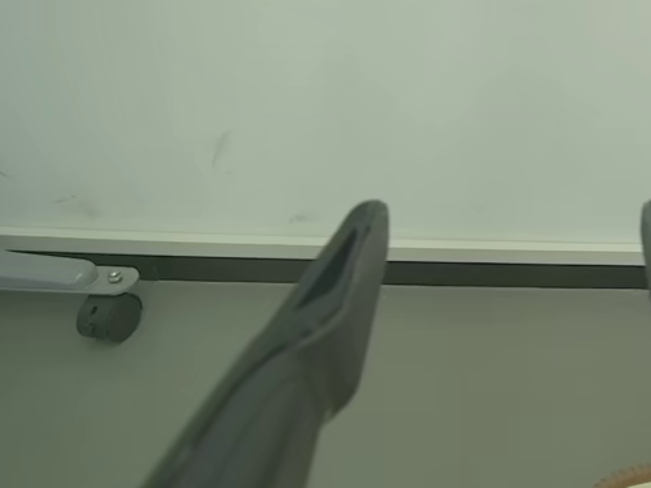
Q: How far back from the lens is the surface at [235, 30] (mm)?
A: 665 mm or so.
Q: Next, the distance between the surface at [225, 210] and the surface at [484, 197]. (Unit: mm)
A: That's roughly 305 mm.
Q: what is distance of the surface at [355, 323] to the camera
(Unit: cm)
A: Around 9.5 cm.
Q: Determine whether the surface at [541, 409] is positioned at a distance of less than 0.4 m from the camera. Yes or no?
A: No
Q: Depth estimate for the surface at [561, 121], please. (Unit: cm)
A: Roughly 64.5 cm from the viewpoint.
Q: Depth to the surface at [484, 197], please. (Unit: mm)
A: Depth: 718 mm.
